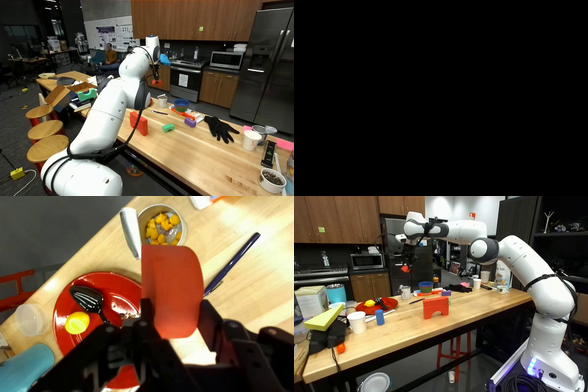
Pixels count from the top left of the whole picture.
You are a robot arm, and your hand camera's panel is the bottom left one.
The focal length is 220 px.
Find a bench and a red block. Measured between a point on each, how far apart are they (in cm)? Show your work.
Bench: pixel (279, 280), depth ~ 37.8 cm
Red block: pixel (179, 286), depth ~ 15.3 cm
Gap across the image ~ 21.7 cm
Depth gap = 37.8 - 15.3 = 22.5 cm
Total distance = sqrt(gap across the image**2 + depth gap**2) = sqrt(21.7**2 + 22.5**2) = 31.3 cm
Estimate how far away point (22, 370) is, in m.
0.473
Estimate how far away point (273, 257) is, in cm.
37.6
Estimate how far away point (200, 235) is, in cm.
40.6
